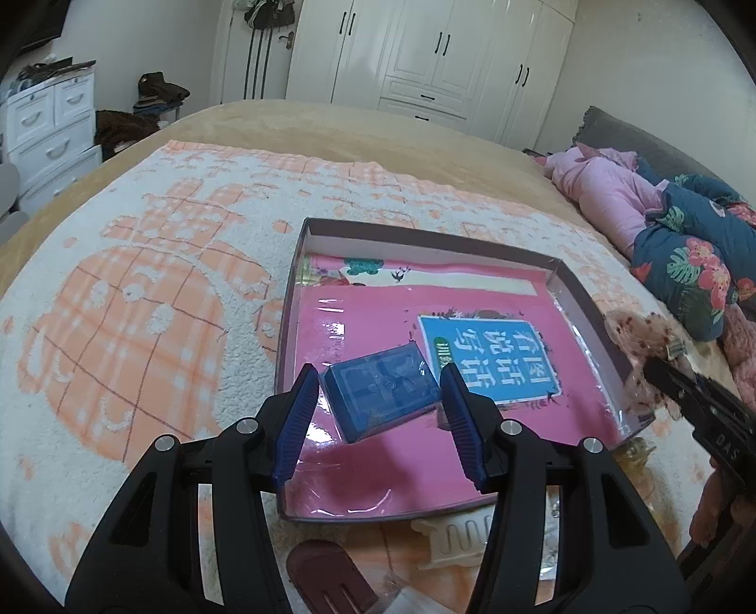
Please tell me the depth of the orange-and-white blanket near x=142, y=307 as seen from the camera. Estimated at 17.2 centimetres.
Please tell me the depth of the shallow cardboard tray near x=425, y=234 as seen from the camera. Estimated at 27.1 centimetres.
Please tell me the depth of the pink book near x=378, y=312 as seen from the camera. Estimated at 23.0 centimetres.
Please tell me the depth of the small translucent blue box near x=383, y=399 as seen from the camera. Estimated at 10.2 centimetres.
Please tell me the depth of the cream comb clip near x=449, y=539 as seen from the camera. Estimated at 9.3 centimetres.
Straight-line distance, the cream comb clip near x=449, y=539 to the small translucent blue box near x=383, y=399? 7.5 centimetres or so.
